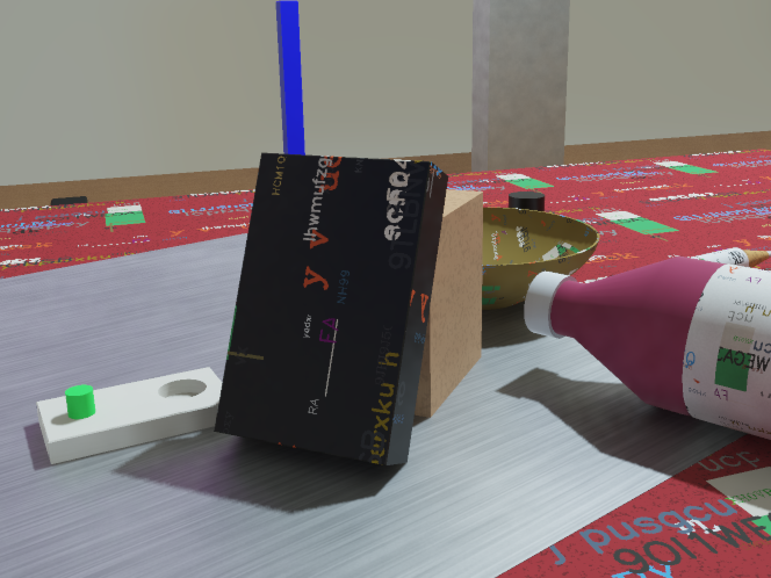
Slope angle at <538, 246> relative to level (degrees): 41
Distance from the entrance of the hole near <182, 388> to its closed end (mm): 7
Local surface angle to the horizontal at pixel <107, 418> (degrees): 0
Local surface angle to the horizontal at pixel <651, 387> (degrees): 64
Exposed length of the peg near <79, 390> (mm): 10
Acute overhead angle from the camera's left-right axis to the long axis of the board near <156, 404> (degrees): 27
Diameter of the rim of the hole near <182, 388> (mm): 21
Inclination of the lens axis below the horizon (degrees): 18
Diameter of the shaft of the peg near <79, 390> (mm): 11
